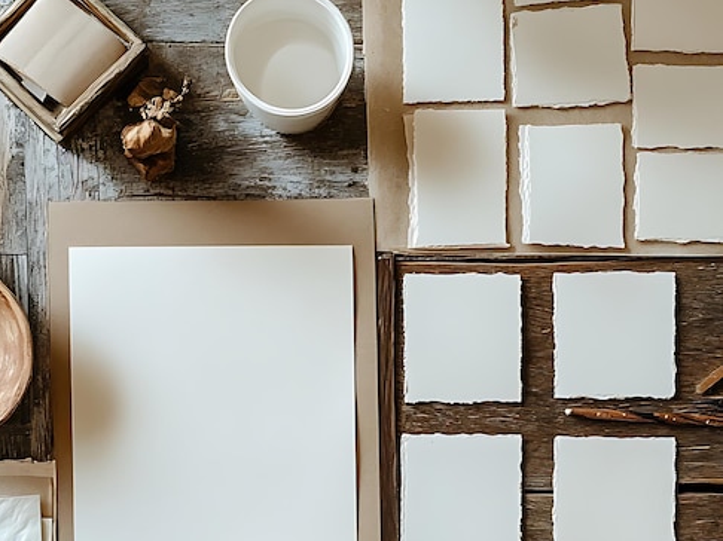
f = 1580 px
How far off is the white ceramic cup from whoever took this picture in cm?
Answer: Roughly 105.9 cm from the viewpoint.
The kraft paper envelope @ (200, 235) — depth in cm?
Answer: 107.0 cm from the camera.
